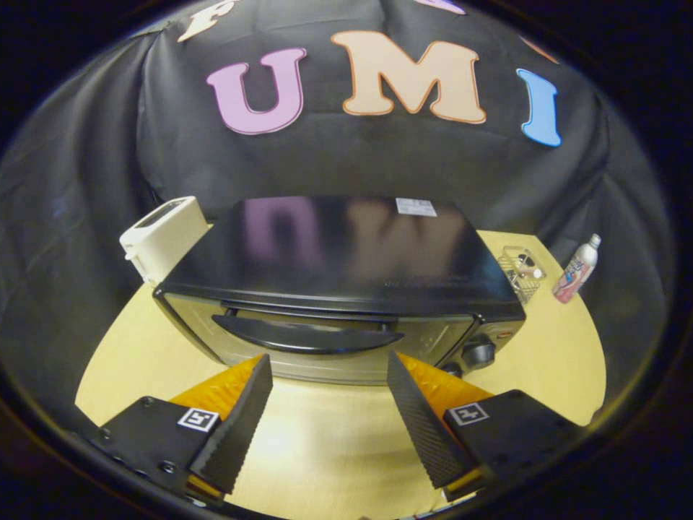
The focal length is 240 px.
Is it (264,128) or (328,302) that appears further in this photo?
(264,128)

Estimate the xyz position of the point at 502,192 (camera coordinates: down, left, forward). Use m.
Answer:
(-0.226, -0.452, 0.547)

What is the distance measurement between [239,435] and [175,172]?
2.898 ft

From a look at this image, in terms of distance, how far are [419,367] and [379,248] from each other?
0.123 meters

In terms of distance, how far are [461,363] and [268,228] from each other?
255 millimetres

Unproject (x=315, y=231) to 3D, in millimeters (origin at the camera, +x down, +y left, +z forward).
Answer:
(-33, 31, 233)

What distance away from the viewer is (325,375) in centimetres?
23.7

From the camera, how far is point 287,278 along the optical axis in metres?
0.177

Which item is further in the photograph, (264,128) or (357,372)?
(264,128)

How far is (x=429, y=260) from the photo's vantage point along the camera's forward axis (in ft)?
0.642

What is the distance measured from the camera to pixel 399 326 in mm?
154

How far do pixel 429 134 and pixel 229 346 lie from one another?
0.627 meters

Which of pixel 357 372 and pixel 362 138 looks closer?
pixel 357 372

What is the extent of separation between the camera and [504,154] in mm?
468

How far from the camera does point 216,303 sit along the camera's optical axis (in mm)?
157

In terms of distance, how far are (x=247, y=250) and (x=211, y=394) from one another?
0.512 feet

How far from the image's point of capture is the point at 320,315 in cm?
15.4

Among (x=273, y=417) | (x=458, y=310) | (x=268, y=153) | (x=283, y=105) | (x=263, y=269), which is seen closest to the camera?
(x=458, y=310)

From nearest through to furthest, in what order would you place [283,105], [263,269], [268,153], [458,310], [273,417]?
1. [458,310]
2. [263,269]
3. [273,417]
4. [283,105]
5. [268,153]

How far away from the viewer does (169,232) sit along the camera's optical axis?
1.307 feet

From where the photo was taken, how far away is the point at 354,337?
5.52 inches

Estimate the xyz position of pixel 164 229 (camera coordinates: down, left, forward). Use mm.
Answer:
(-79, 375, 384)

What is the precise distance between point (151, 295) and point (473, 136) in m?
0.875
